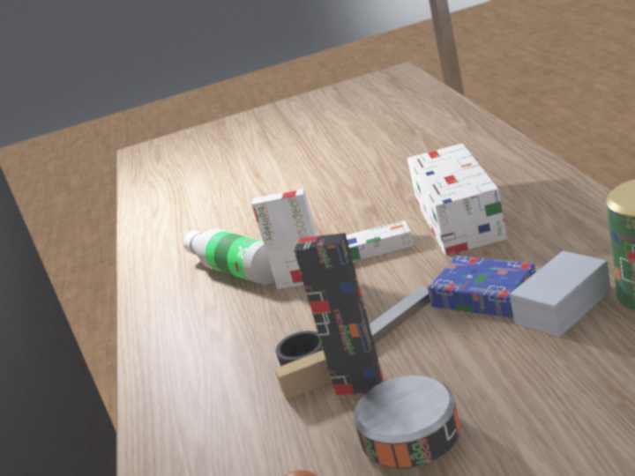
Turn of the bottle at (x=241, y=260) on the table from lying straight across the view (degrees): 46
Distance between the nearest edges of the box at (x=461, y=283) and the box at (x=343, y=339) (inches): 4.8
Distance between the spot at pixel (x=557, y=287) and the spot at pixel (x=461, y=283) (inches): 4.1
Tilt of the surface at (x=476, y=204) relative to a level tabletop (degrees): 90
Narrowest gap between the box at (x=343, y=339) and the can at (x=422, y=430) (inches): 1.2
